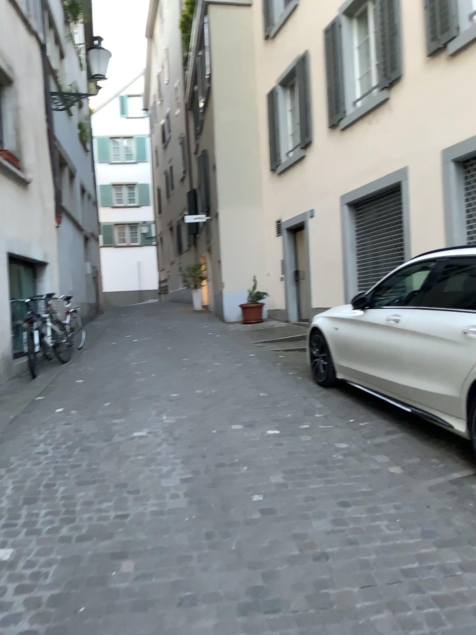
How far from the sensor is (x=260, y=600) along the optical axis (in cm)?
217

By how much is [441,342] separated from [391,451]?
0.85 m

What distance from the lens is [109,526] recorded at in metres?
2.79

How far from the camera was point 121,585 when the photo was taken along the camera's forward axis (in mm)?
2277

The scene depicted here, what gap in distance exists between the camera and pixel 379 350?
4.42m

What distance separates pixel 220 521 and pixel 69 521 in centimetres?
82

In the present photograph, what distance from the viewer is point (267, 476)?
3.40 m

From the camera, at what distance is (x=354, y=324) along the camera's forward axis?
4848mm

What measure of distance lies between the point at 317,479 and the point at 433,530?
83cm

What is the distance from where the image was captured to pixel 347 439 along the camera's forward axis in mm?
4035

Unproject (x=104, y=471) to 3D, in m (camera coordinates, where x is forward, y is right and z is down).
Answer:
(3.51, -0.89, 1.07)

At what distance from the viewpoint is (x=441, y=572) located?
7.62ft

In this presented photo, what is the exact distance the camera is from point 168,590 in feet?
7.34

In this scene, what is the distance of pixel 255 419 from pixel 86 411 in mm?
1598

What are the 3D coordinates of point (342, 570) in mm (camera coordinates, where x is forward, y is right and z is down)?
(2355, 470, 1160)

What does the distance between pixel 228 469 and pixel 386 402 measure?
5.44 feet

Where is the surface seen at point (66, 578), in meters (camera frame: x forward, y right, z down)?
(2.34, -0.76, 1.19)
